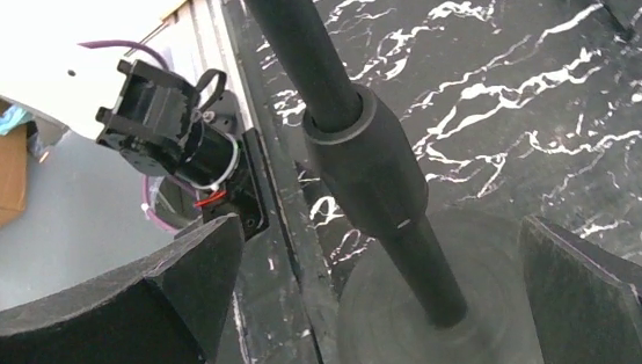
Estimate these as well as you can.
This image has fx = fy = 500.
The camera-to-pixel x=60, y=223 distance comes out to 696 mm.
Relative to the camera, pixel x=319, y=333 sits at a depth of 427 mm.
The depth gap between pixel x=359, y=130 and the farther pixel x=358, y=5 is 444 mm.
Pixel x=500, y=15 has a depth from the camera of 439 mm.
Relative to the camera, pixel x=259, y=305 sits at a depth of 468 mm.
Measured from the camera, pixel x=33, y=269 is 686 mm away.
